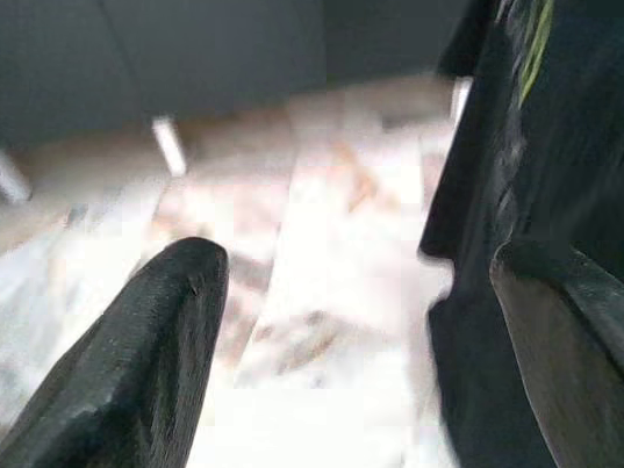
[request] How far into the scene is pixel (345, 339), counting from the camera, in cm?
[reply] 84.5 centimetres
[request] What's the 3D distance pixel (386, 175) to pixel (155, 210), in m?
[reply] 0.536 metres
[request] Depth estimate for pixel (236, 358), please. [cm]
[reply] 84.2 centimetres
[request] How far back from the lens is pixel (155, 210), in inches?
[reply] 42.4 inches
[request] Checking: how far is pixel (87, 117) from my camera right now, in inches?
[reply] 36.3 inches
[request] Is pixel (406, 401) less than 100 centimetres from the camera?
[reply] yep
